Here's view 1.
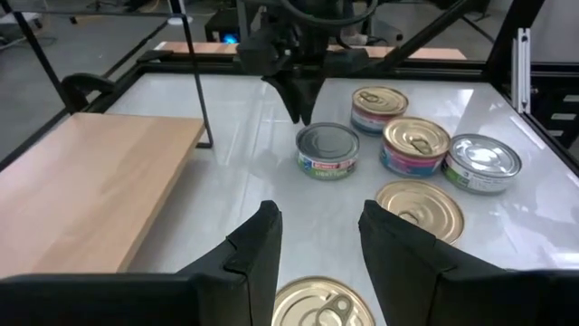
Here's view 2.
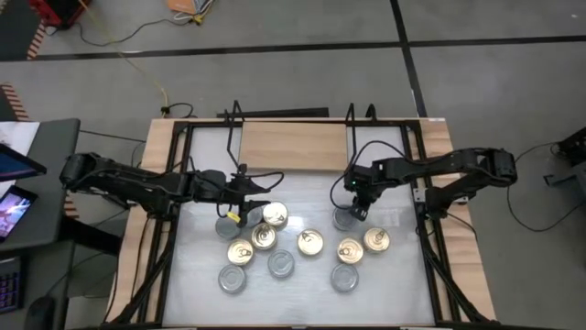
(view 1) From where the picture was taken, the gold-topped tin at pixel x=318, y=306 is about 225 mm away.
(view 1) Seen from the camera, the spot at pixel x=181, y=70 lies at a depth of 612 mm.
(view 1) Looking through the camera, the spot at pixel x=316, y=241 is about 317 mm away.
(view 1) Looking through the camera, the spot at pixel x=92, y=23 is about 3406 mm away.
